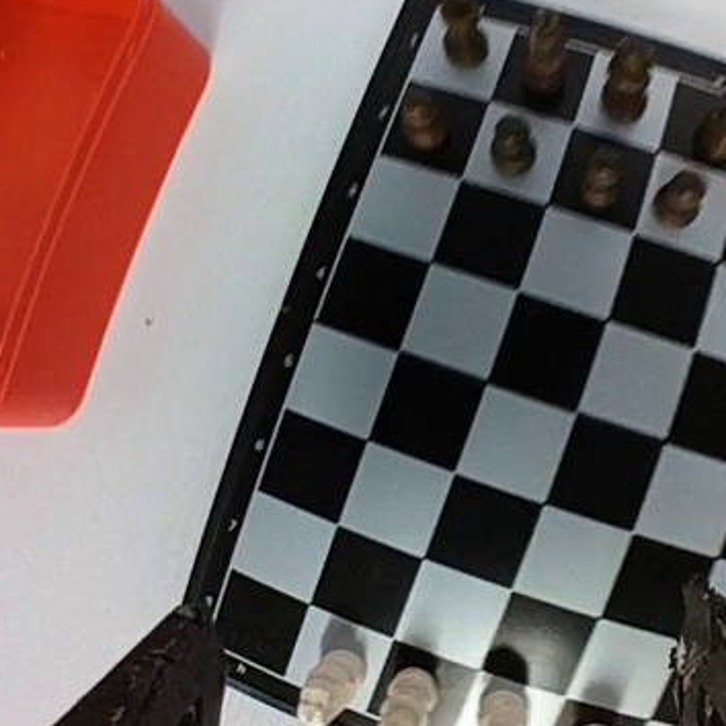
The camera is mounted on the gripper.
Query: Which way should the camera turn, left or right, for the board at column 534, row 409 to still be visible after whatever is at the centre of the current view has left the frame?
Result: right
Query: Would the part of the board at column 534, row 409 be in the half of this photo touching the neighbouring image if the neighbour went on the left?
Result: no
